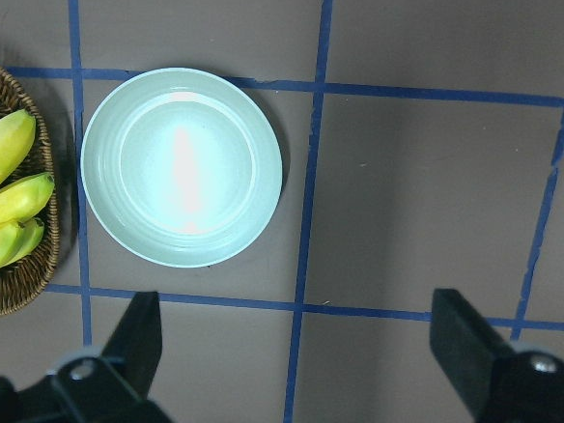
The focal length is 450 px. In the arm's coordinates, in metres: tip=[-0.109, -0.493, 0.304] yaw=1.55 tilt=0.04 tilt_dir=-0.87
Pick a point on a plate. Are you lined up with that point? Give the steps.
Plate: pixel (181, 155)
Where the gripper would land: (289, 158)
Gap right in the picture ≈ -0.108 m
Gap up in the picture ≈ 0.006 m
Picture right, in the arm's axes = (cos(yaw), sin(yaw)) = (cos(1.55), sin(1.55)) = (0.021, 1.000)
Picture up, in the arm's axes = (-sin(yaw), cos(yaw)) = (-1.000, 0.021)
Move = gap right × picture right + gap up × picture up = -0.108 × (0.021, 1.000) + 0.006 × (-1.000, 0.021) = (-0.008, -0.108) m
Goal = tip + move = (-0.109, -0.493) + (-0.008, -0.108) = (-0.117, -0.601) m
Length of the move = √((-0.008)² + (-0.108)²) = 0.108 m
Lined up (within 0.02 m)? 0.108 ≥ 0.02, so no
